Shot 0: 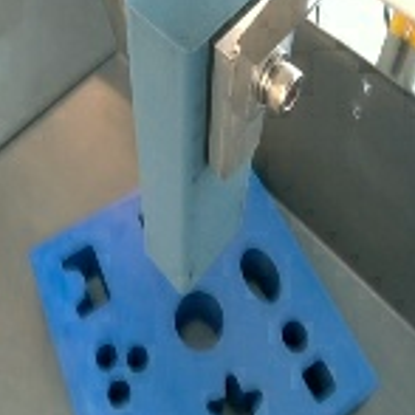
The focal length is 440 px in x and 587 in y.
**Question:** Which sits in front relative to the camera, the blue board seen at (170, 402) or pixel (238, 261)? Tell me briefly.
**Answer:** The closer one is the blue board seen at (170, 402).

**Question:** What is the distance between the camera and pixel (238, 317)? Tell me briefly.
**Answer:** It's about 0.388 m away.

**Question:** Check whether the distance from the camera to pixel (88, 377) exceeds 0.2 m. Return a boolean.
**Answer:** True

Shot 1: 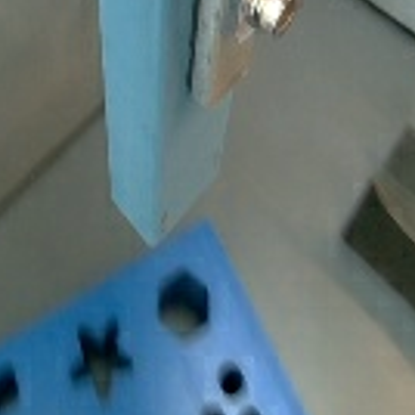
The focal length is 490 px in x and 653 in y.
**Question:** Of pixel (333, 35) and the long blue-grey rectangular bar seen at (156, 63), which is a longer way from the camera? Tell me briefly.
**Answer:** Pixel (333, 35) is farther.

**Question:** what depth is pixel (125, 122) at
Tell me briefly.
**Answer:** 0.156 m, roughly.

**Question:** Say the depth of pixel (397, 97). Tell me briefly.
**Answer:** Roughly 0.559 m from the viewpoint.

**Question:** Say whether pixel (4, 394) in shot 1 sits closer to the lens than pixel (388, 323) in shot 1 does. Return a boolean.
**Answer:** True

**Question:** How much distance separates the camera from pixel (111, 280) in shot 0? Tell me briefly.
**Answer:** 0.395 m or so.

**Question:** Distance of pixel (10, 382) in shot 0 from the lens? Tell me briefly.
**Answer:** Around 0.399 m.

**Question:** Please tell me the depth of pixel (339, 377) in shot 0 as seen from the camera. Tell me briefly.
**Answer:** Approximately 0.370 m.

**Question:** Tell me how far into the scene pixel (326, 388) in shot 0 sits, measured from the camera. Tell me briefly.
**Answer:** Roughly 0.378 m from the viewpoint.

